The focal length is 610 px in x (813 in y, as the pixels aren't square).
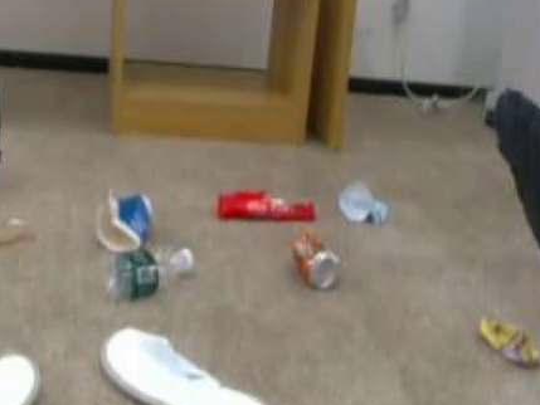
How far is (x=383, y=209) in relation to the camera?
4.933ft

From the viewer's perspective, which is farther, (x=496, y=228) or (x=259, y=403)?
(x=496, y=228)

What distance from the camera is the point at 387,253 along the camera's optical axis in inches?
54.02

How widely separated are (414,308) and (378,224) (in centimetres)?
30.5

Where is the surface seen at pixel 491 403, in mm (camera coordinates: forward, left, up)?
(1015, -339, -229)

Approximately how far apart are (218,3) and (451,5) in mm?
994

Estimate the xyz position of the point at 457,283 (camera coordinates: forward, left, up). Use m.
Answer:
(1.320, -0.381, -0.120)

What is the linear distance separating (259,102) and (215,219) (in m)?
0.540

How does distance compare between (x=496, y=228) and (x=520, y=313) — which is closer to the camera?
(x=520, y=313)

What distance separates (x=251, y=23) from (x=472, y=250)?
1200mm

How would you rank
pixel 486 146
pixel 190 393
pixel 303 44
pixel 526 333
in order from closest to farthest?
pixel 190 393
pixel 526 333
pixel 303 44
pixel 486 146

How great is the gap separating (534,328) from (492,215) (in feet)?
1.522

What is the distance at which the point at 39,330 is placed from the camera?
946 millimetres

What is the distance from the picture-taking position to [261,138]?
183.8 centimetres

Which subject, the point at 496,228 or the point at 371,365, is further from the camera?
the point at 496,228

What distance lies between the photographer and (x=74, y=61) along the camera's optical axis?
219.7 cm

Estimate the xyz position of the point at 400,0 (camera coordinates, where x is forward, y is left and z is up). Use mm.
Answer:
(2508, -531, 624)

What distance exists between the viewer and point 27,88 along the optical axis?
194.5 cm

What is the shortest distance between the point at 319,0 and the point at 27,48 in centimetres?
107.9

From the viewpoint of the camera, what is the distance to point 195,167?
1604 mm

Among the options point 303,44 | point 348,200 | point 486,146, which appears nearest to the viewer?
point 348,200

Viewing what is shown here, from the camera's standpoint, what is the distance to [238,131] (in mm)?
1813

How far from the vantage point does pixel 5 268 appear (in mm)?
1071
